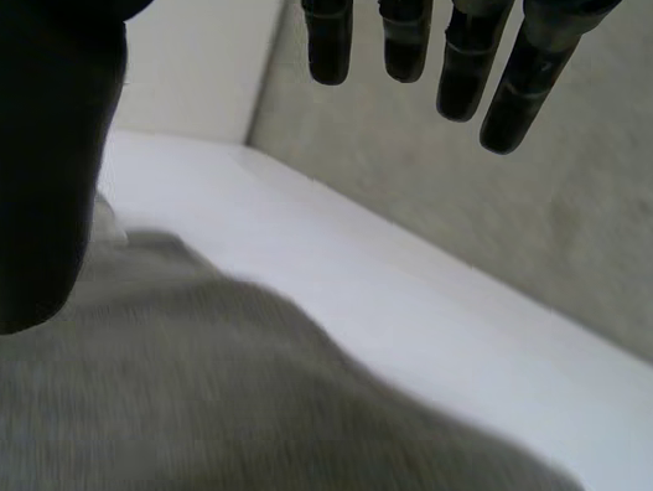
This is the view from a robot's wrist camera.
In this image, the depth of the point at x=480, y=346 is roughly 17 inches.
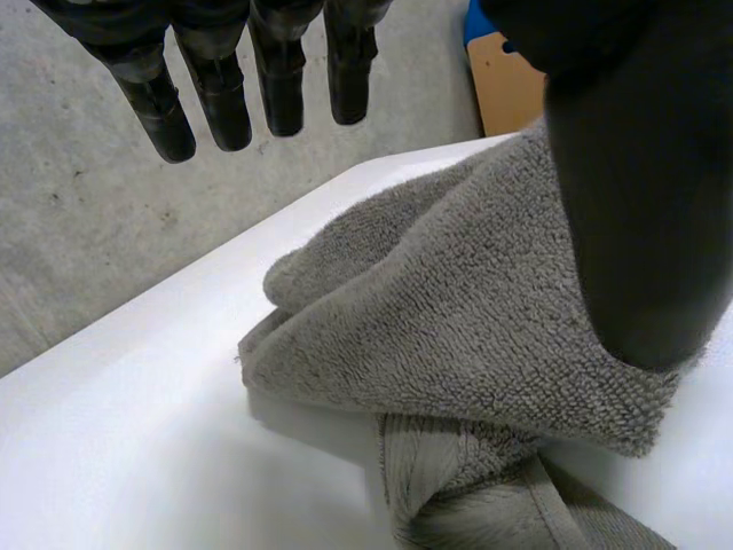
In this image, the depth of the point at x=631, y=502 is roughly 6 inches.
